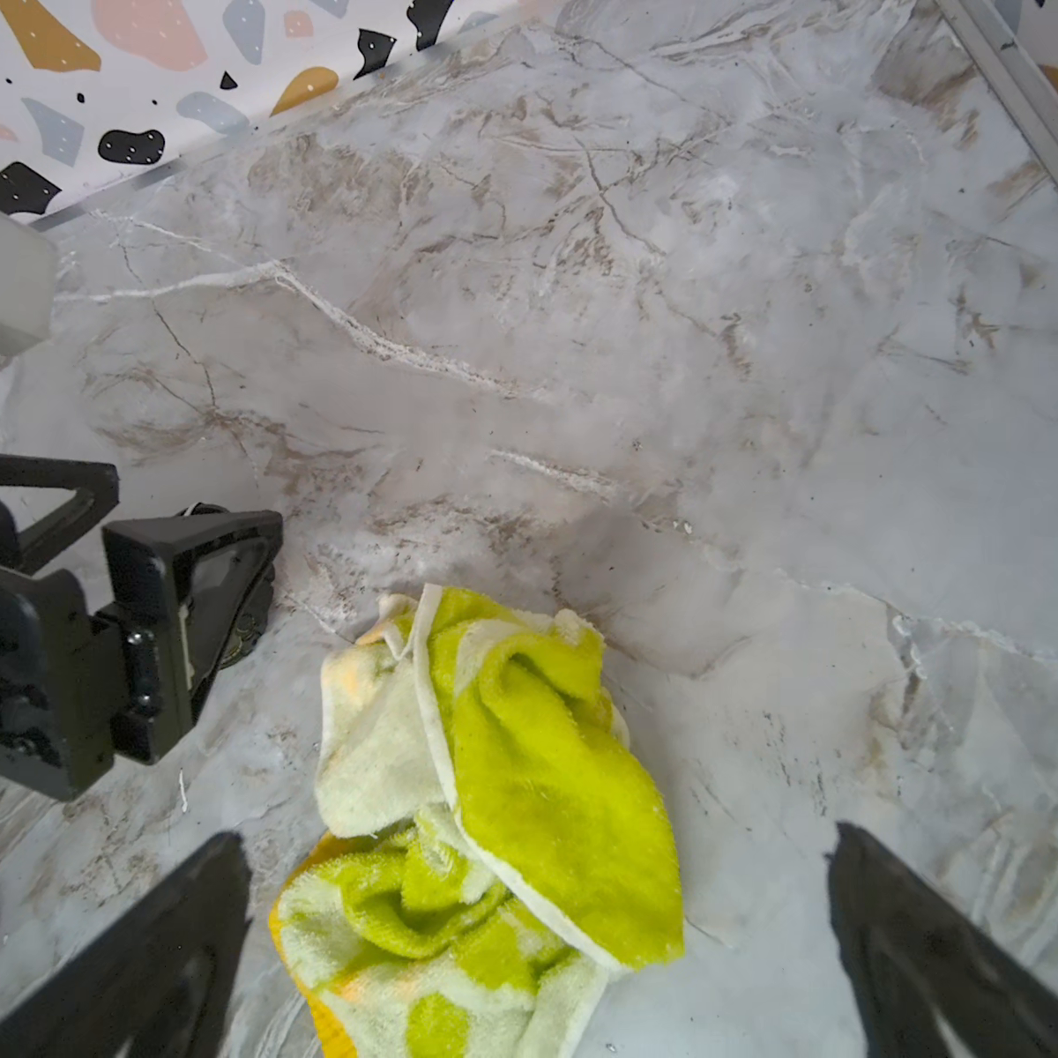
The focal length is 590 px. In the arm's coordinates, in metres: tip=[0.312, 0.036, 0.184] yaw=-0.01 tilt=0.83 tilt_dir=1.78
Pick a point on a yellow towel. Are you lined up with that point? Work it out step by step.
Yellow towel: pixel (514, 715)
Going straight down, the gripper lands at: (626, 802)
Error right in the image ≈ -0.034 m
Error up in the image ≈ 0.026 m
Image right, in the arm's axes = (cos(yaw), sin(yaw)) = (cos(-0.01), sin(-0.01)) = (1.000, -0.010)
Image up, in the arm's axes = (-sin(yaw), cos(yaw)) = (0.010, 1.000)
Move = error right · image right + error up · image up = -0.034 · (1.000, -0.010) + 0.026 · (0.010, 1.000) = (-0.034, 0.026) m
Goal = tip + move = (0.312, 0.036) + (-0.034, 0.026) = (0.278, 0.062) m
Distance to move = √((-0.034)² + 0.026²) = 0.043 m
Lined up (within 0.02 m)? 0.043 ≥ 0.02, so no
